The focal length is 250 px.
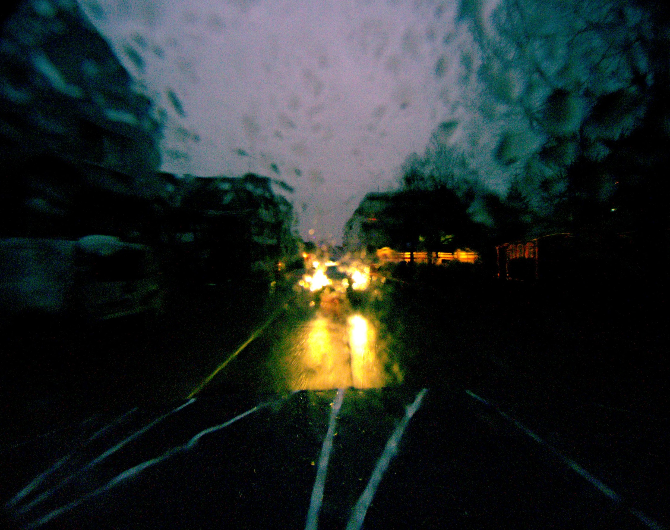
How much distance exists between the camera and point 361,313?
25.0 ft

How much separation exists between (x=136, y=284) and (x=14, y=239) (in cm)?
514

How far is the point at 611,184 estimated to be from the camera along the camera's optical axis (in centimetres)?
521

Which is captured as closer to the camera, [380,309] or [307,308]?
[380,309]

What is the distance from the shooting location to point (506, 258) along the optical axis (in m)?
13.4

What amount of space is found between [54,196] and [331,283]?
27.2 ft

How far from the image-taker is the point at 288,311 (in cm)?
836

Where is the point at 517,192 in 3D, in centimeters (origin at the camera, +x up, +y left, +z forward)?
(552, -1385, 1835)

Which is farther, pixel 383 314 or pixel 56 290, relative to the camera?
pixel 383 314

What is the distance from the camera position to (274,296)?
11.2m

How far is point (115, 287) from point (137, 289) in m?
0.45

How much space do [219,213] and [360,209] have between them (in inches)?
1102

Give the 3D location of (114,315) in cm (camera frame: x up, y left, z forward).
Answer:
(-85, 370, 426)

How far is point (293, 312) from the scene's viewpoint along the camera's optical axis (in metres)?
8.14

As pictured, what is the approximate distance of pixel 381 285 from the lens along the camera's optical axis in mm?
14999

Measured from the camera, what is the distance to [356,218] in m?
48.7

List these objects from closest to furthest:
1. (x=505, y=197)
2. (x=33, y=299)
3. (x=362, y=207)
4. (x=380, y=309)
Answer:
1. (x=33, y=299)
2. (x=380, y=309)
3. (x=505, y=197)
4. (x=362, y=207)

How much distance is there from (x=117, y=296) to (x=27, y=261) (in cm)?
115

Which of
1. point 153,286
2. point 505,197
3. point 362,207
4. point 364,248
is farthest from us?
point 362,207

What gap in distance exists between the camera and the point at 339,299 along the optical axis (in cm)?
954

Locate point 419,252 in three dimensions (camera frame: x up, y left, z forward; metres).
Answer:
(2.19, -14.80, 43.01)

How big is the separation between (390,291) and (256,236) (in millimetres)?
12696
